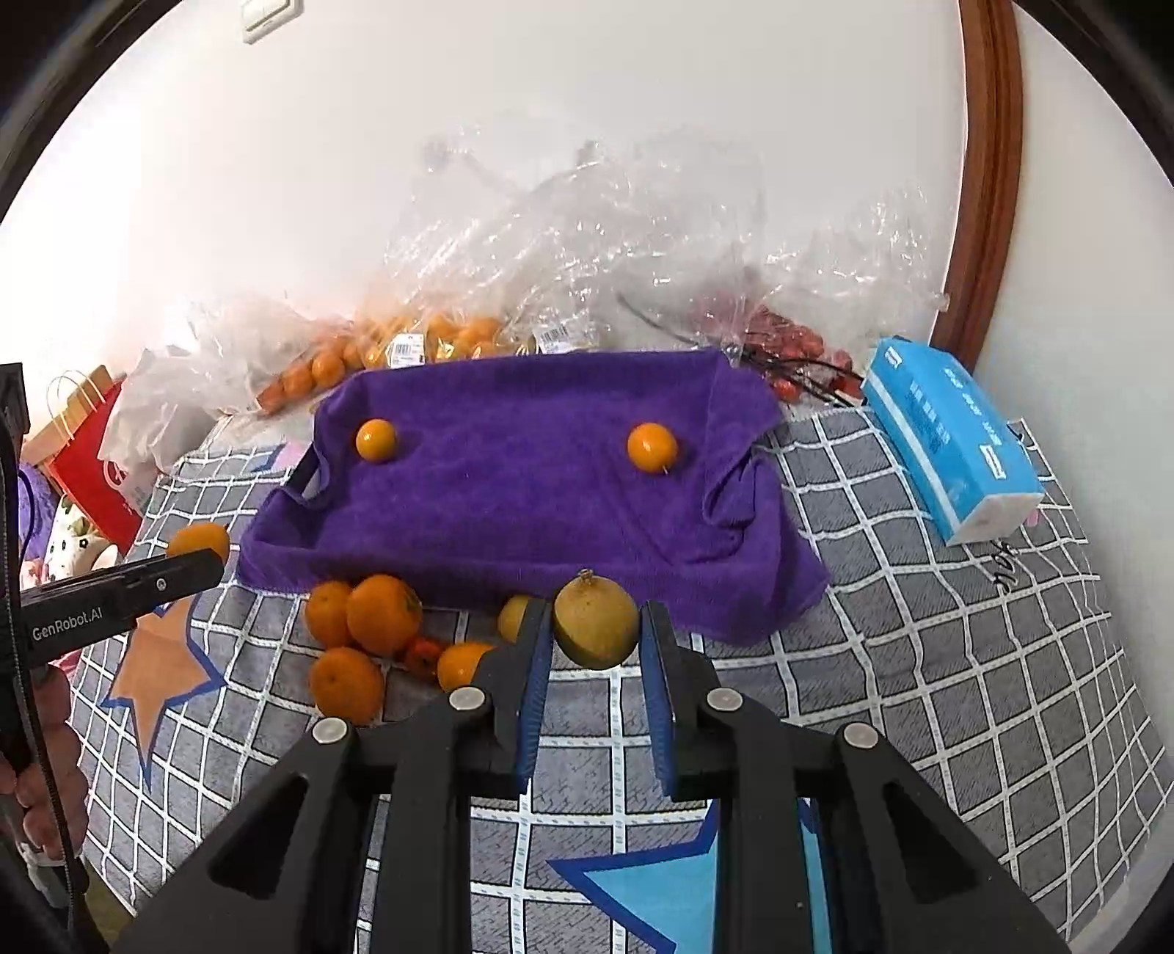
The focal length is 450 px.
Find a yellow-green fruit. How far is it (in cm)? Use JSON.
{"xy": [596, 621], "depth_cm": 11.0}
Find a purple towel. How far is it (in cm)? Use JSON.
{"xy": [529, 500], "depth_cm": 29.2}
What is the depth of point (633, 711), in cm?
19.9
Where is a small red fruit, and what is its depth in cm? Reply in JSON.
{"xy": [423, 655], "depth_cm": 20.9}
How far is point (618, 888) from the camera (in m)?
0.138
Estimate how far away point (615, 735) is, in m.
0.191
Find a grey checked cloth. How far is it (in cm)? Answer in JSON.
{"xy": [954, 661], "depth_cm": 18.0}
